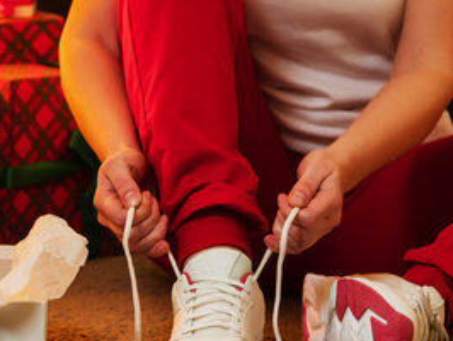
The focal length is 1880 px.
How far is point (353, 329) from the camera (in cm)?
172.9
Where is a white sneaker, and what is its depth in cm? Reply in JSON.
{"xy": [213, 329], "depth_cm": 169.9}
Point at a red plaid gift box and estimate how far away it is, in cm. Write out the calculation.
Position in the image: (34, 159)
Edges: (14, 63), (91, 253)
Size in pixels = sqrt((91 - 14)^2 + (253 - 63)^2) = 205 px
Real size: about 24.7 cm
Distance from the camera = focal length * real size / size in pixels = 1880 * 24.7 / 205 = 226.5 cm
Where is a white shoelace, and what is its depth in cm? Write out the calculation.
Position in the image: (249, 282)
Edges: (130, 277), (281, 285)
Size in pixels = sqrt((281 - 130)^2 + (285 - 277)^2) = 151 px
Real size: about 14.0 cm
Distance from the camera = focal length * real size / size in pixels = 1880 * 14.0 / 151 = 174.3 cm
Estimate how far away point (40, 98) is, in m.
2.258
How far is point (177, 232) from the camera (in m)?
1.758
